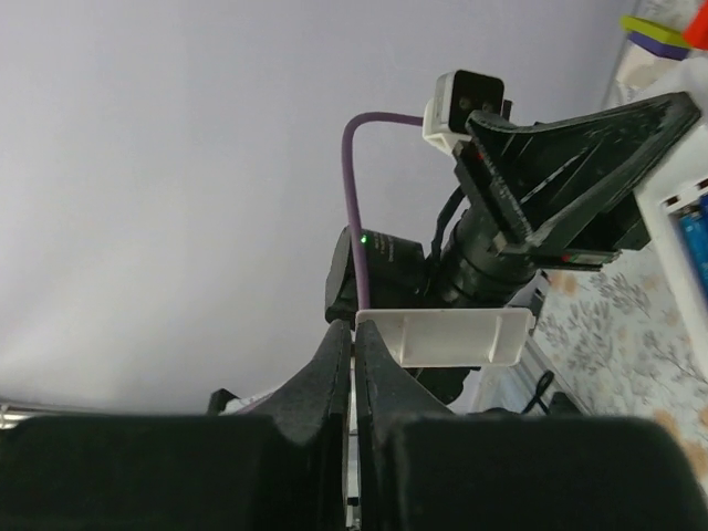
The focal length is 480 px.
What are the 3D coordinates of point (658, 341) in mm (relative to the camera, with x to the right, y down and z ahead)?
(294, 73, 455)

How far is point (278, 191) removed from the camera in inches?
27.29

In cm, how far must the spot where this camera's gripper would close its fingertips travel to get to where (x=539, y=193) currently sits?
13.9

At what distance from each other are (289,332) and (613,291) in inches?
18.83

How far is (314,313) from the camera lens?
77.3 cm

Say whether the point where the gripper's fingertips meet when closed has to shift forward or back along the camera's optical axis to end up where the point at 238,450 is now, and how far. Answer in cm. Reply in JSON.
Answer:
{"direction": "back", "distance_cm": 11.7}

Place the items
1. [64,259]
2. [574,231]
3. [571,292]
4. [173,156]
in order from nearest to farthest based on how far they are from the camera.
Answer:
[574,231] → [571,292] → [173,156] → [64,259]

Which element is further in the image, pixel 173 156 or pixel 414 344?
pixel 173 156

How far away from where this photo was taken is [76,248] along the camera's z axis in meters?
0.711

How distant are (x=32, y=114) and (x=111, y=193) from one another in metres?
0.135

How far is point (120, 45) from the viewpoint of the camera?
0.608m

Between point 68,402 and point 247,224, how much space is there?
46.0 centimetres

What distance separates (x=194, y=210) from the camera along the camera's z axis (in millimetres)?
698

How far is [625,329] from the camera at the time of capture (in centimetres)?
50.0

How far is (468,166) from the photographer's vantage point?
28.1cm

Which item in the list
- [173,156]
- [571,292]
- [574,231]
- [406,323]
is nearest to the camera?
[406,323]

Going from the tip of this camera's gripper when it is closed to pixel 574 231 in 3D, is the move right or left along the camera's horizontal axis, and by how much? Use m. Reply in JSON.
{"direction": "right", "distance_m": 0.103}

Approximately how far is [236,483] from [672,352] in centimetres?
51.1

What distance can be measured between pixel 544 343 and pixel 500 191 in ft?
1.536

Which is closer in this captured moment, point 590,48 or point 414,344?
point 414,344

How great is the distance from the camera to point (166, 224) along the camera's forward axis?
0.704 m

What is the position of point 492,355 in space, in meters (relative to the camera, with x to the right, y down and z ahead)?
(0.046, 0.030, 0.158)

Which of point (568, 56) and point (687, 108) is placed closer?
point (687, 108)

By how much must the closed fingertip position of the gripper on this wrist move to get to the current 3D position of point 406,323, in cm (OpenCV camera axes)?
(1.6, -0.2, 0.1)

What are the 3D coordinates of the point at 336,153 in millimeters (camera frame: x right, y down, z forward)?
(-24, -158, 676)

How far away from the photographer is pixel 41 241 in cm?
70.4

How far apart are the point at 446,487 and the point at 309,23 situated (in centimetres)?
66.6
